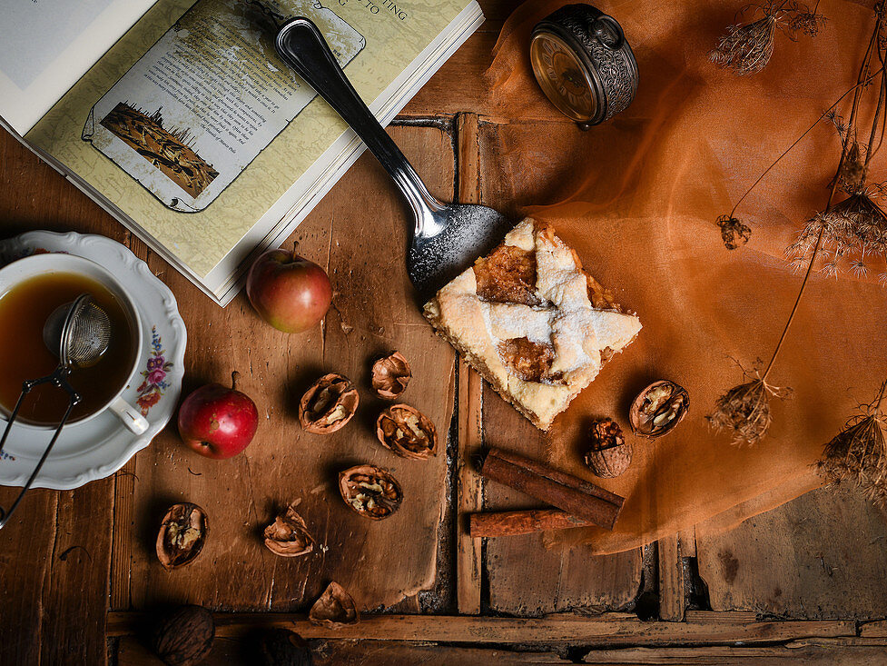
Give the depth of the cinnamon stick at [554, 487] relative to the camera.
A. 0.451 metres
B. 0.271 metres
A
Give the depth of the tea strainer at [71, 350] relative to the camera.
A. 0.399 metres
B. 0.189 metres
A
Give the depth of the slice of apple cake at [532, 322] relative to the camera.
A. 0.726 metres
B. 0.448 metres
B
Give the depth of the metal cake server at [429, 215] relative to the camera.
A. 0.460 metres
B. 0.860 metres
A
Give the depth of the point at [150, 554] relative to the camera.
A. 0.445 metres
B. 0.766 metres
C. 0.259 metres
A
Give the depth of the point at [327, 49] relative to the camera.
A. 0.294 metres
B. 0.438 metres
B
